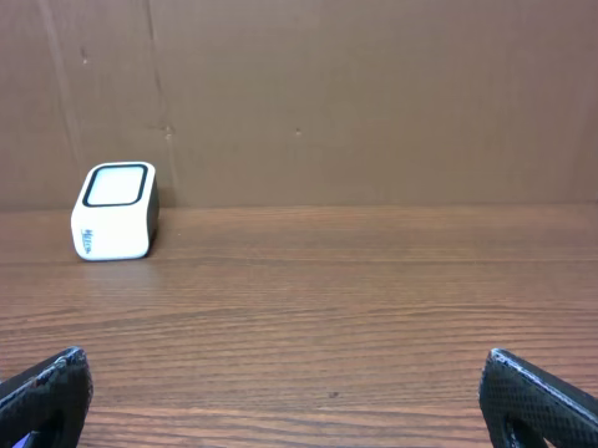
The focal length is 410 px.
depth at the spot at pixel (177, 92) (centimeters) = 57
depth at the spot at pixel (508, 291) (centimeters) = 44
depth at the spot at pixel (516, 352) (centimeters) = 35
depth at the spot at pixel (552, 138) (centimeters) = 61
